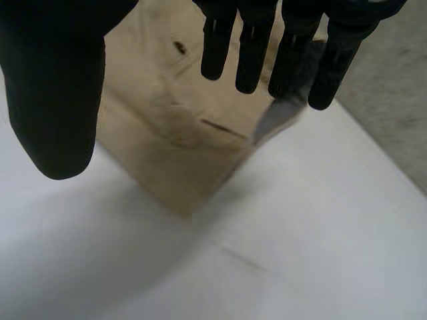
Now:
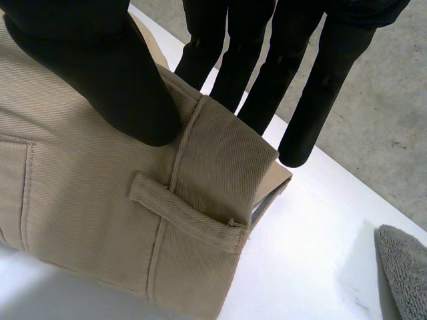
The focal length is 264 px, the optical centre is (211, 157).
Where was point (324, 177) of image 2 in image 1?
[411, 214]
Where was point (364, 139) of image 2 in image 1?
out of view
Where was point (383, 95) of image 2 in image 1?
out of view
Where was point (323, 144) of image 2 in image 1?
[416, 175]
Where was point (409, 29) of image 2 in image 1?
out of view
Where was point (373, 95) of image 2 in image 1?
out of view
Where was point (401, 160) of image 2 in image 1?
out of view
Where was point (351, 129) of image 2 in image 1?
out of view
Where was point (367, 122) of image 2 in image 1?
out of view
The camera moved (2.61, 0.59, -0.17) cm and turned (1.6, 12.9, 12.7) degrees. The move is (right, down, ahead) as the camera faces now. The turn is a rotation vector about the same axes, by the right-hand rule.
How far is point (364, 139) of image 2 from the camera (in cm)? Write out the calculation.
Match in image 1: out of view, so can't triangulate
Estimated depth ≈ 57.1 cm
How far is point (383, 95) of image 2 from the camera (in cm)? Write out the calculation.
Match in image 1: out of view, so can't triangulate
Estimated depth ≈ 53.1 cm
